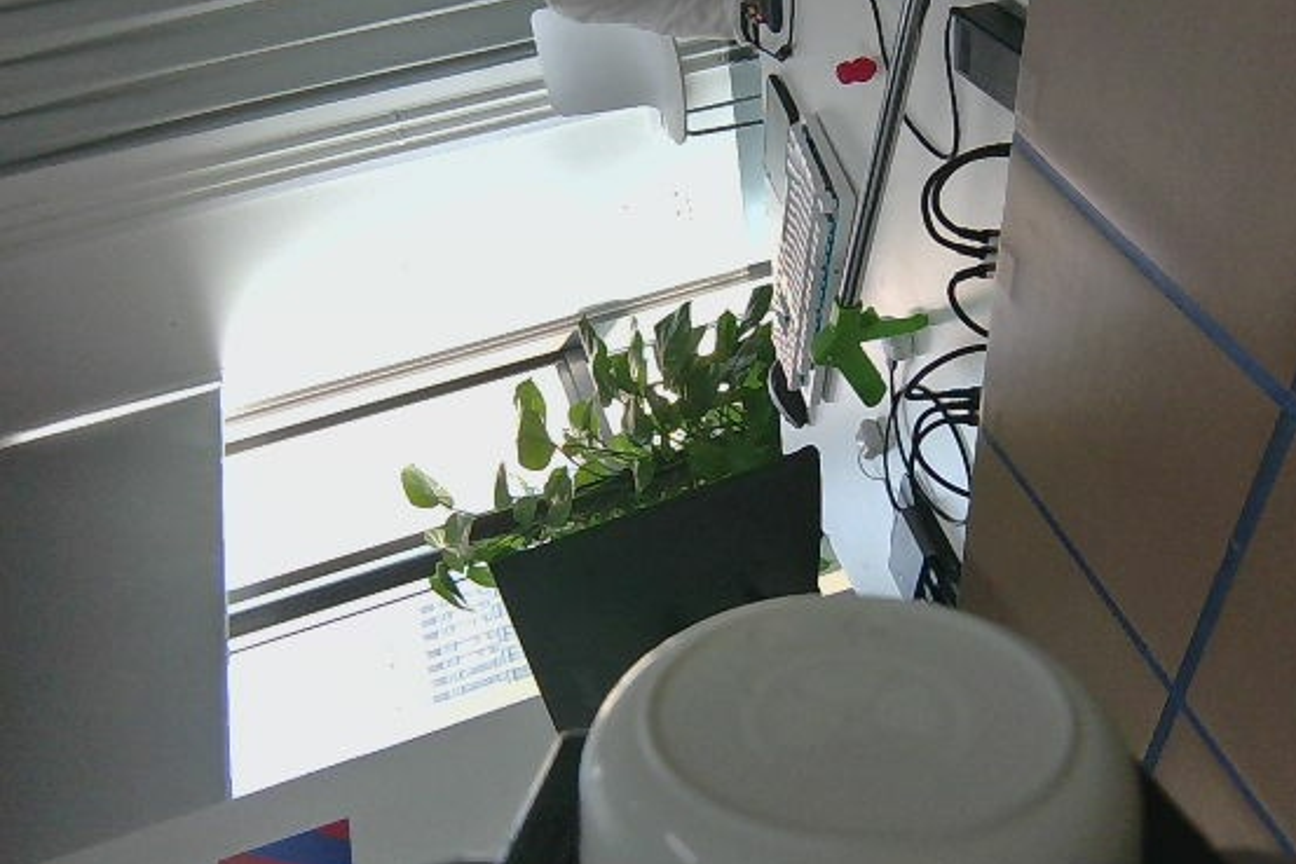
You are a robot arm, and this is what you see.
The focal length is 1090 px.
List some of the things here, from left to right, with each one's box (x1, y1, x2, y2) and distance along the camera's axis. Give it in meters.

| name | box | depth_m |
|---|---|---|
| white keyboard | [773, 119, 853, 391] | 1.199 |
| red object | [837, 56, 879, 84] | 0.981 |
| black cable | [914, 562, 959, 609] | 1.182 |
| black power adapter | [951, 2, 1026, 110] | 0.719 |

